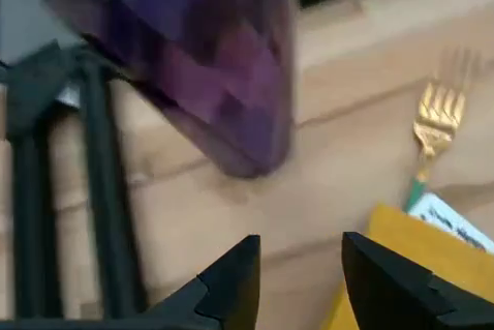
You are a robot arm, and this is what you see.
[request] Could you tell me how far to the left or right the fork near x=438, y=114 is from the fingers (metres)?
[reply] 0.099 m to the right.
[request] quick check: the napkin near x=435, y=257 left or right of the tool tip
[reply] Right.
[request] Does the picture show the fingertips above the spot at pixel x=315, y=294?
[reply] Yes.
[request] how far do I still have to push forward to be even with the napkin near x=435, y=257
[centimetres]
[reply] Approximately 6.2 cm.
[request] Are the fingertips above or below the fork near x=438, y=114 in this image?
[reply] Below.
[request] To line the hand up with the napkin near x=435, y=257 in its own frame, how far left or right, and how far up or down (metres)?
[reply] 0.079 m to the right, 0.041 m down.
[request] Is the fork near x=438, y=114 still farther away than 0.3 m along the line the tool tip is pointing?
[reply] No.
